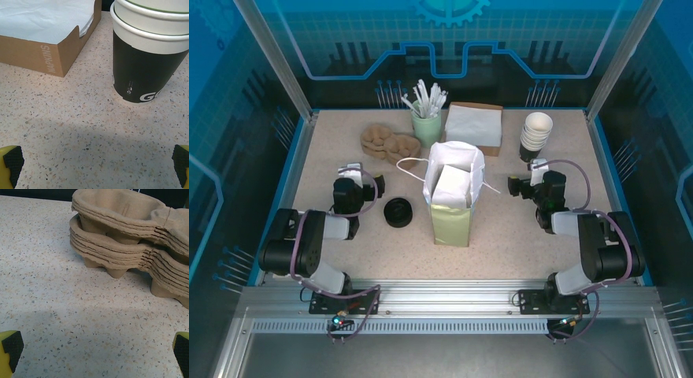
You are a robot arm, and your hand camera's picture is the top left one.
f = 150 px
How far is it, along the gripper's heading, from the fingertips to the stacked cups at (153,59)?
0.069 metres
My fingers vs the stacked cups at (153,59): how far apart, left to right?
right by 0.050 metres
